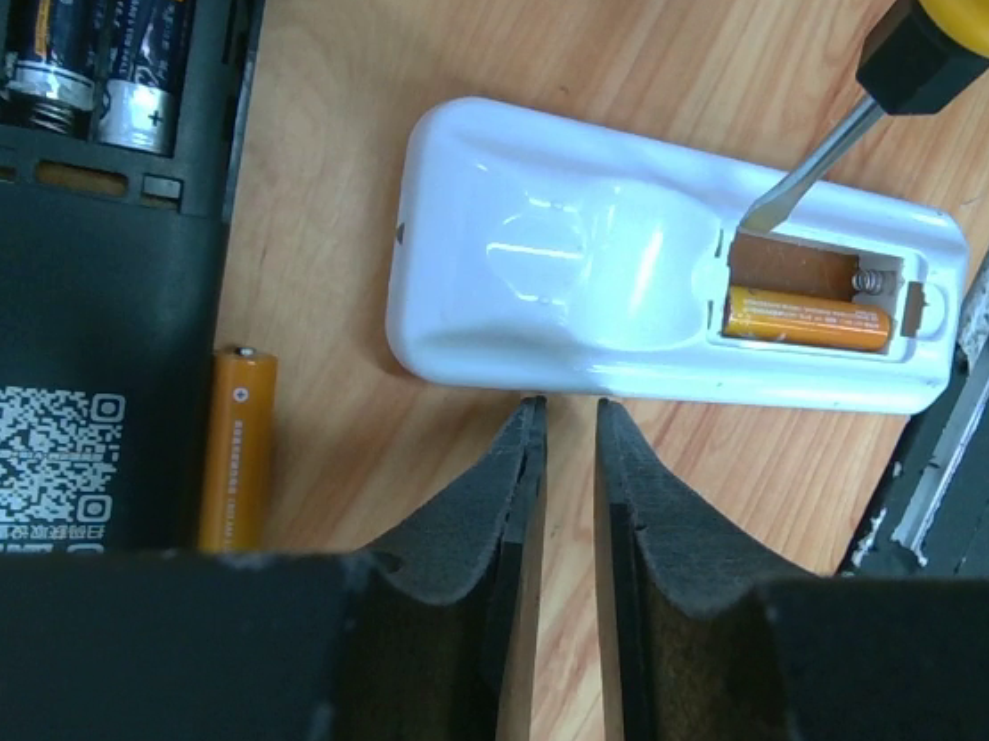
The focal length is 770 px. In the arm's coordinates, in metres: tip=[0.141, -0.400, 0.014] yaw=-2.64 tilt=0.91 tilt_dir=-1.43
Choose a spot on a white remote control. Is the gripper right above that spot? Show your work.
White remote control: pixel (574, 293)
Spot straight below the gripper: (557, 411)
Offset right in the picture ≈ -0.006 m (measured parallel to the ground, though from here the point appears right of the landing spot)
Offset up in the picture ≈ 0.025 m
Picture right, in the arm's axes = (cos(yaw), sin(yaw)) = (cos(-2.64), sin(-2.64)) = (-0.877, -0.481)
Picture up, in the arm's axes = (-sin(yaw), cos(yaw)) = (0.481, -0.877)
Move = offset right × picture right + offset up × picture up = -0.006 × (-0.877, -0.481) + 0.025 × (0.481, -0.877) = (0.017, -0.019) m
New position = tip + move = (0.141, -0.400) + (0.017, -0.019) = (0.158, -0.419) m
Length of the move = √(0.017² + (-0.019)²) = 0.025 m
Lined up (within 0.02 m)? 0.025 ≥ 0.02, so no
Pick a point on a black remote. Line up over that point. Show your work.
Black remote: pixel (40, 337)
Spot straight below the gripper: (557, 411)
Offset right in the picture ≈ -0.084 m
Offset up in the picture ≈ 0.019 m
Picture right, in the arm's axes = (cos(yaw), sin(yaw)) = (cos(-2.64), sin(-2.64)) = (-0.877, -0.481)
Picture up, in the arm's axes = (-sin(yaw), cos(yaw)) = (0.481, -0.877)
Move = offset right × picture right + offset up × picture up = -0.084 × (-0.877, -0.481) + 0.019 × (0.481, -0.877) = (0.083, 0.024) m
New position = tip + move = (0.141, -0.400) + (0.083, 0.024) = (0.224, -0.376) m
Length of the move = √(0.083² + 0.024²) = 0.086 m
Lined up before moving (within 0.02 m)? 0.086 ≥ 0.02, so no
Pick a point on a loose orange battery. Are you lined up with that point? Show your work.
Loose orange battery: pixel (236, 447)
Spot straight below the gripper: (557, 411)
Offset right in the picture ≈ -0.060 m
Offset up in the picture ≈ 0.000 m
Picture right, in the arm's axes = (cos(yaw), sin(yaw)) = (cos(-2.64), sin(-2.64)) = (-0.877, -0.481)
Picture up, in the arm's axes = (-sin(yaw), cos(yaw)) = (0.481, -0.877)
Move = offset right × picture right + offset up × picture up = -0.060 × (-0.877, -0.481) + 0.000 × (0.481, -0.877) = (0.053, 0.029) m
New position = tip + move = (0.141, -0.400) + (0.053, 0.029) = (0.194, -0.371) m
Length of the move = √(0.053² + 0.029²) = 0.060 m
Lined up (within 0.02 m)? 0.060 ≥ 0.02, so no
